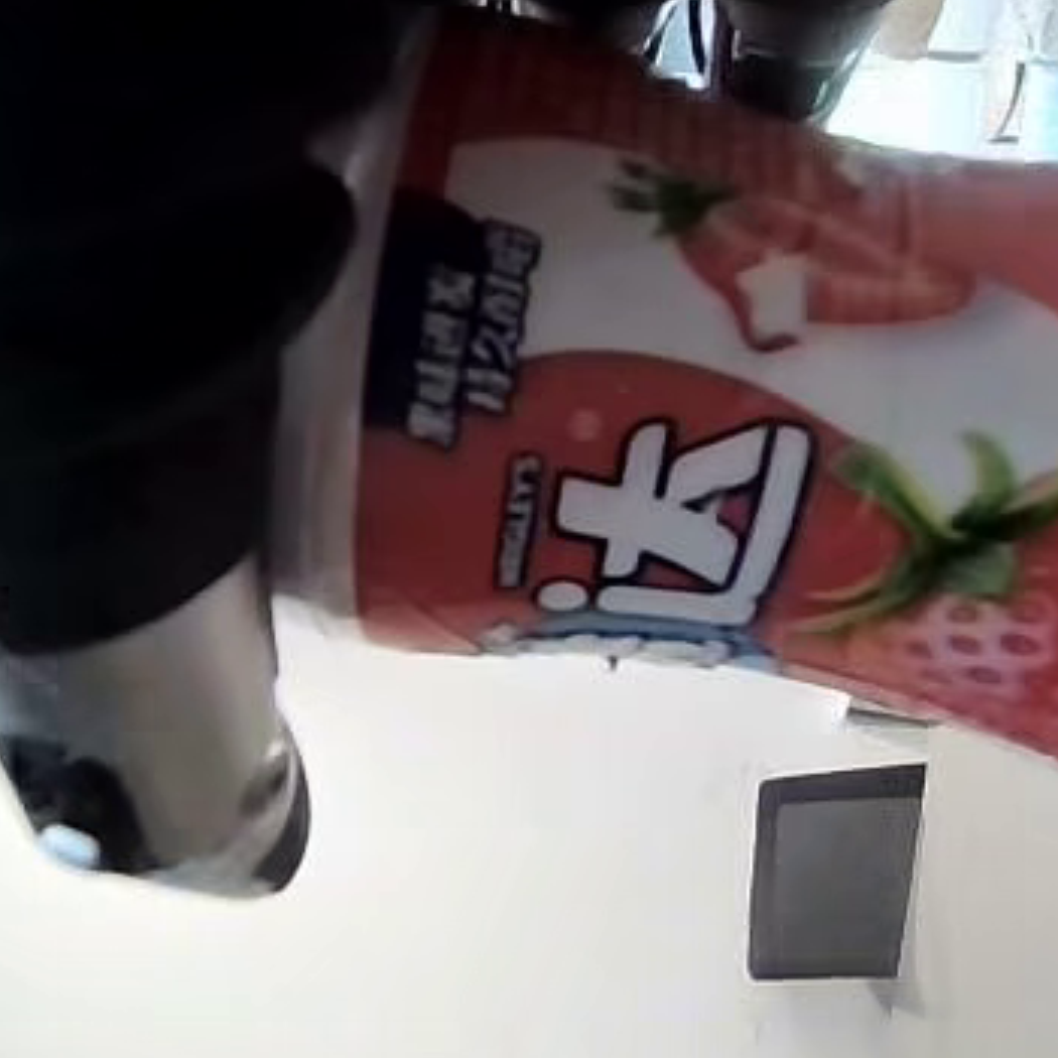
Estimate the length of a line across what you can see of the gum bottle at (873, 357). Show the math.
Physical span: about 4.9 cm
Edges: (812, 678), (912, 159)
Span in pixels = sqrt((912 - 812)^2 + (678 - 159)^2) = 529 px
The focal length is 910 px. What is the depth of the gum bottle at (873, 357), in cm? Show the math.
Distance from the camera = focal length * physical span / span in pixels = 910 * 4.9 / 529 = 8.4 cm
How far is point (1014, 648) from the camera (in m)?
0.08
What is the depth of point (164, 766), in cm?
7.7
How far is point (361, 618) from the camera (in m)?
0.08
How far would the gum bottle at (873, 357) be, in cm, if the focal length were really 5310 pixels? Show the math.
Distance from the camera = focal length * physical span / span in pixels = 5310 * 4.9 / 529 = 49.2 cm
